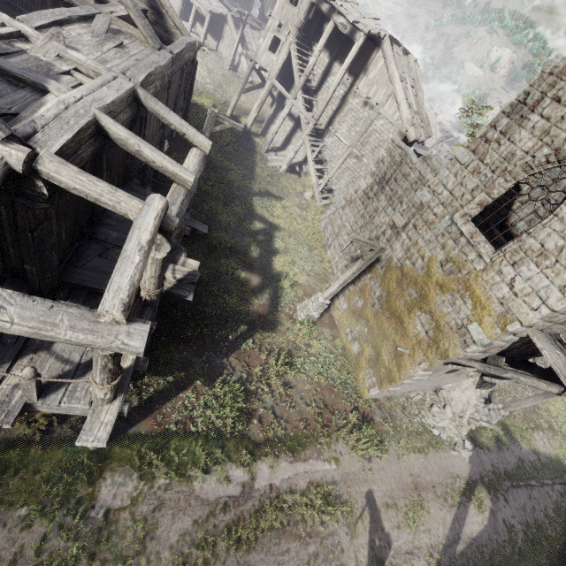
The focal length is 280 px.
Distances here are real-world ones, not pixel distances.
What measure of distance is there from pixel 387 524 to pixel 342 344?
21.4ft

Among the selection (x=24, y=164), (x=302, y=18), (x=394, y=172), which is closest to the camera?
(x=24, y=164)

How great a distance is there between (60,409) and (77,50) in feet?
29.6

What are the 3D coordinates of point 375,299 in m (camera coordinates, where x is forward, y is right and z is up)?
(12.27, 4.01, -0.71)

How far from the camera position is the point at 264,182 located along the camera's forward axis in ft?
66.4

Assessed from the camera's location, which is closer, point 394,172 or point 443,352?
point 443,352

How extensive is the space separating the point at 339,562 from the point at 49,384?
29.3 feet

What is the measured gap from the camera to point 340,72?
17.8m

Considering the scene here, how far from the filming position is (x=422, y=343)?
33.3 ft

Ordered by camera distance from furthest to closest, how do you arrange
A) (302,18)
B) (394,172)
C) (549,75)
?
(302,18) → (394,172) → (549,75)

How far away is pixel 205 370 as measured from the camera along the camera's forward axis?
10.0 metres

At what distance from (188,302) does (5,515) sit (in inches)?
278

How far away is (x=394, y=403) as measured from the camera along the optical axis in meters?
12.6

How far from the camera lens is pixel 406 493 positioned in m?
10.2

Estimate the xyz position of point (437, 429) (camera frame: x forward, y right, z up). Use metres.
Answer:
(12.47, 6.80, -6.45)

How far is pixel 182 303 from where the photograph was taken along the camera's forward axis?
36.6ft

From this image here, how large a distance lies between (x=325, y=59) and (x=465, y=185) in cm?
1664

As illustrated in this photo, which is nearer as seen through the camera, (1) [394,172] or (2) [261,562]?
(2) [261,562]

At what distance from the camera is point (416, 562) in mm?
8961

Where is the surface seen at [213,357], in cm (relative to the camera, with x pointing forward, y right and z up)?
(1027, -252, -271)

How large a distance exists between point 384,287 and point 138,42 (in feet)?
43.1

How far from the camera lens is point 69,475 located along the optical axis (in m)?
6.63
